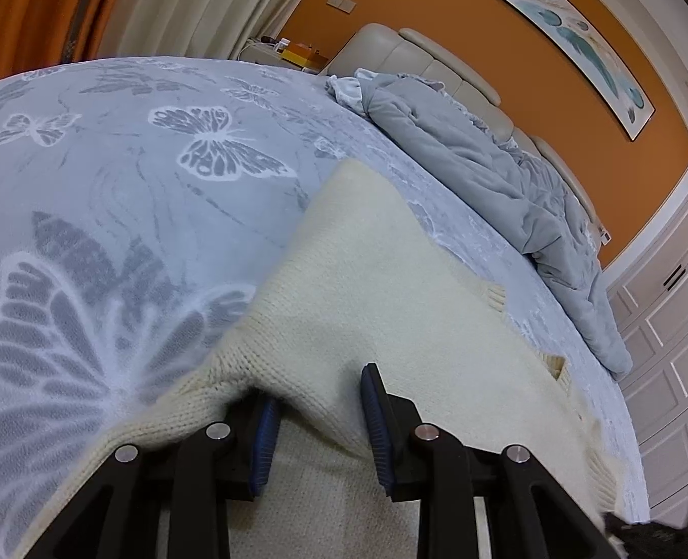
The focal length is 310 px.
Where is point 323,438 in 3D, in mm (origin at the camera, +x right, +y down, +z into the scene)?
(-7, 61, 109)

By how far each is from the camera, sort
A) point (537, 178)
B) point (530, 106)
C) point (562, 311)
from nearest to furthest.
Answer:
point (562, 311), point (537, 178), point (530, 106)

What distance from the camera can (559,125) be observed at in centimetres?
134.1

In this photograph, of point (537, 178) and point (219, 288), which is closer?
point (219, 288)

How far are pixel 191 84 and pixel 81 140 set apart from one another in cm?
20.4

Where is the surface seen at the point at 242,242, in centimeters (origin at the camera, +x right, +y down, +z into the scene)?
(-5.2, -1.9, 15.4)

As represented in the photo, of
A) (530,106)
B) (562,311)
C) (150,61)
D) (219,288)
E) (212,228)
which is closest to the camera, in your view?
(219,288)

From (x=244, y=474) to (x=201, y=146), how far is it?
0.213 metres

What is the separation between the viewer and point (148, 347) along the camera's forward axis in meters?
0.089

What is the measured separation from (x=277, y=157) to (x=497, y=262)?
42.9cm

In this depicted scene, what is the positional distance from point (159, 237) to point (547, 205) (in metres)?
1.408

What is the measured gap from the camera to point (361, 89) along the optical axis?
68.2 centimetres

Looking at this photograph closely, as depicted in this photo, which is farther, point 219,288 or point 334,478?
point 219,288

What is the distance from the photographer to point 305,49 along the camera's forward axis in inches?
48.79

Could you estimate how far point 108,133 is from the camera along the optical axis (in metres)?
0.145

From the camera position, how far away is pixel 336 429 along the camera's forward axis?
104 millimetres

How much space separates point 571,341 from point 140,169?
2.591 feet

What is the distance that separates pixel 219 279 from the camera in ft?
0.425

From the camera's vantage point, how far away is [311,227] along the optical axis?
0.554 ft

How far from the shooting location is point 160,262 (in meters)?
0.115

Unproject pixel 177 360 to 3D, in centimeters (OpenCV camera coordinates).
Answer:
(-5.7, 2.8, 9.4)

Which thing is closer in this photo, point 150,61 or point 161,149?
point 161,149

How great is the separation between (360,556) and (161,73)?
451mm
